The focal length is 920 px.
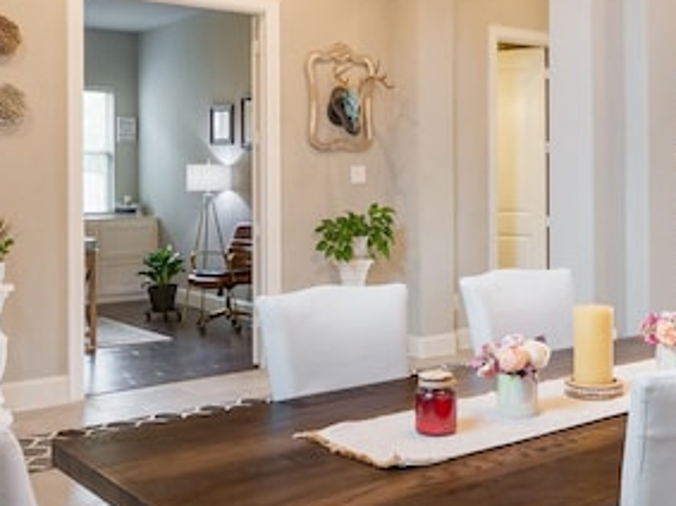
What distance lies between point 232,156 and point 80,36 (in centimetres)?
346

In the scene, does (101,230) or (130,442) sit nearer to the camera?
(130,442)

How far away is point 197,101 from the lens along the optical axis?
9264 mm

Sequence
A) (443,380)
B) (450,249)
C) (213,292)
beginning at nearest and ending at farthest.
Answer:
1. (443,380)
2. (450,249)
3. (213,292)

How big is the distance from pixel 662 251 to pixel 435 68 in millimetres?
2200

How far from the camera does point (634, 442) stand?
1360 mm

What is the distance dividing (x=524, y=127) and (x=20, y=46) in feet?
12.1

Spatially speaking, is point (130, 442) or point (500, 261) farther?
point (500, 261)

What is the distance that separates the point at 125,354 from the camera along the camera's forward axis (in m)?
6.72

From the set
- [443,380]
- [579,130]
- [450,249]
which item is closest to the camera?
[443,380]

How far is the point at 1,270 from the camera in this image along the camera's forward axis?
190 inches

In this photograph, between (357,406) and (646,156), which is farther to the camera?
(646,156)

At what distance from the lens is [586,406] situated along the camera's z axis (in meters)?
2.06

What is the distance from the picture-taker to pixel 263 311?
2.42 m

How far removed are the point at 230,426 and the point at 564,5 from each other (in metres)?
3.46

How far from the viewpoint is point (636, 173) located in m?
4.75

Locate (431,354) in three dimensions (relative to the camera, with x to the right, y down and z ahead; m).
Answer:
(0.65, 0.70, 6.36)

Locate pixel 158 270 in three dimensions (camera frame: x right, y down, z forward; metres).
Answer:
(-1.53, 0.15, 8.36)

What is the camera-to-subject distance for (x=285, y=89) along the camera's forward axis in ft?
19.4

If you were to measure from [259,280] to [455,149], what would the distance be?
5.45 ft

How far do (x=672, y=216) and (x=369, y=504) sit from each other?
12.4ft

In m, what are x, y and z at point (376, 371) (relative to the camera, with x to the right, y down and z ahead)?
(0.11, 0.33, 2.60)

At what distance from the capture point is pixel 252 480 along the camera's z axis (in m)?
1.69
